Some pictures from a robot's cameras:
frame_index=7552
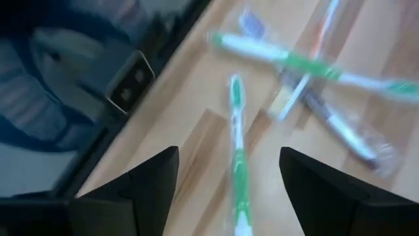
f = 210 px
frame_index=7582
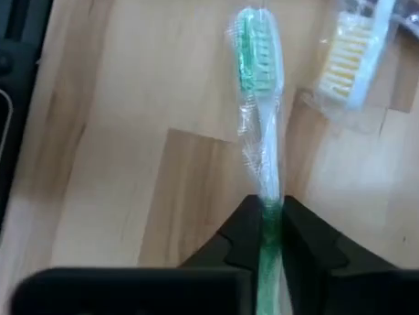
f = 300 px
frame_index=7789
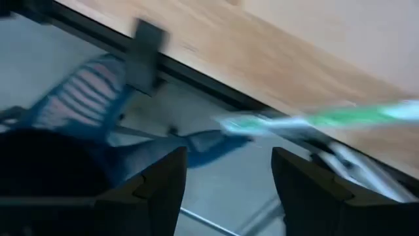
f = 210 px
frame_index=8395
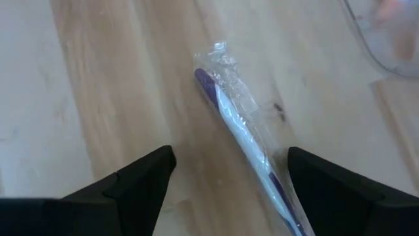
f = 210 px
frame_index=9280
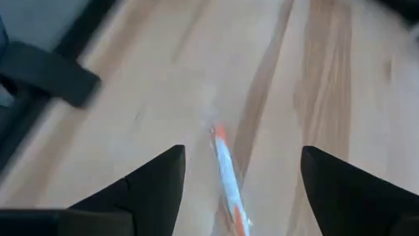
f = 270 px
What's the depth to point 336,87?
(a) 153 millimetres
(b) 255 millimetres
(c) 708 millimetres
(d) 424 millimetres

(b) 255 millimetres

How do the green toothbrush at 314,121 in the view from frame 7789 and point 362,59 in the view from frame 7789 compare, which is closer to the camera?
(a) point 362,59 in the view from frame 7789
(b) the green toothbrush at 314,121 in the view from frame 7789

(a) point 362,59 in the view from frame 7789

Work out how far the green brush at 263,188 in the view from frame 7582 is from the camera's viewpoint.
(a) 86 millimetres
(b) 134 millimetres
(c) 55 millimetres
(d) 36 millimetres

(a) 86 millimetres

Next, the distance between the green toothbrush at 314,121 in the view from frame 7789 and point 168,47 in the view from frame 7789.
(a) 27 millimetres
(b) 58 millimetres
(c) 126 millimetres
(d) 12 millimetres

(c) 126 millimetres

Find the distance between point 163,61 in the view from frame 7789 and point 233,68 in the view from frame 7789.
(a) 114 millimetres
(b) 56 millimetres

(b) 56 millimetres

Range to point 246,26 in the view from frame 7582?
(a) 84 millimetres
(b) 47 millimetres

(a) 84 millimetres

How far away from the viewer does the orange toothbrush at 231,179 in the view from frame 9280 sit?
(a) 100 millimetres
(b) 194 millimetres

(b) 194 millimetres

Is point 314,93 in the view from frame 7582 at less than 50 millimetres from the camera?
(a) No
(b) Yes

(a) No

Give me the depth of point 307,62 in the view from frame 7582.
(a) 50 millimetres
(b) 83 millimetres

(b) 83 millimetres

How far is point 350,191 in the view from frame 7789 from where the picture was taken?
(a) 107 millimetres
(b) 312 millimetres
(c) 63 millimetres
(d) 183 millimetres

(c) 63 millimetres

